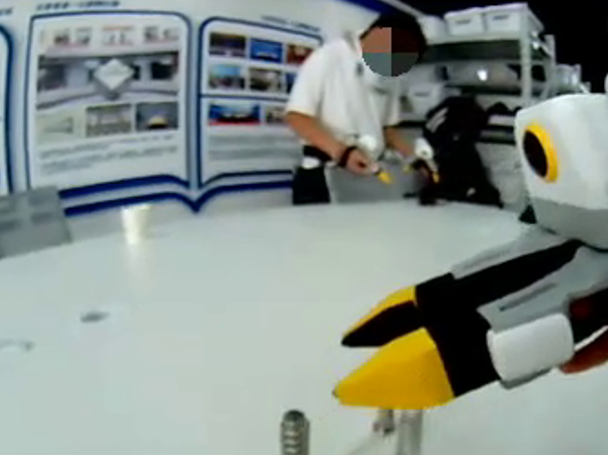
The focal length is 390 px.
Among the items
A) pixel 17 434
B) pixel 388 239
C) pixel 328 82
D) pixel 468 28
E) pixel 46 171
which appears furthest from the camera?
pixel 468 28

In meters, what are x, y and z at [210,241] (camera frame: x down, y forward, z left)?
(0.027, 0.849, 0.209)

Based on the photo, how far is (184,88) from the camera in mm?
2157

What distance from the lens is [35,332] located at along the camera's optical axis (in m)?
0.388

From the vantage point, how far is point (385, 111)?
159.7 cm

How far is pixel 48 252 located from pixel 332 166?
106.1 cm

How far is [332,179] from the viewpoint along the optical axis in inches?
59.62

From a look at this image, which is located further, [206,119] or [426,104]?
[426,104]

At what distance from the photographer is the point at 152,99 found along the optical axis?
6.708 feet

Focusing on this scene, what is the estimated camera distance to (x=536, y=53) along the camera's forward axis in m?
2.067

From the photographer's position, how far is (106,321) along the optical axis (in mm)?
424

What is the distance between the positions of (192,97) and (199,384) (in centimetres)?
219.8

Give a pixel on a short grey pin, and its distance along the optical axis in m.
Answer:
(408,434), 0.223 m

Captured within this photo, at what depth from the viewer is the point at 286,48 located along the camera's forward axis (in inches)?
99.82

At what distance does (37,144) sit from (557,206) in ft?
7.220

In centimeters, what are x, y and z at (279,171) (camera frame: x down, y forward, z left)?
(-39.5, 270.6, 17.1)

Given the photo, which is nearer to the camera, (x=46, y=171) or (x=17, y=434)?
(x=17, y=434)

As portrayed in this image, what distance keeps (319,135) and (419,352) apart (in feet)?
4.535
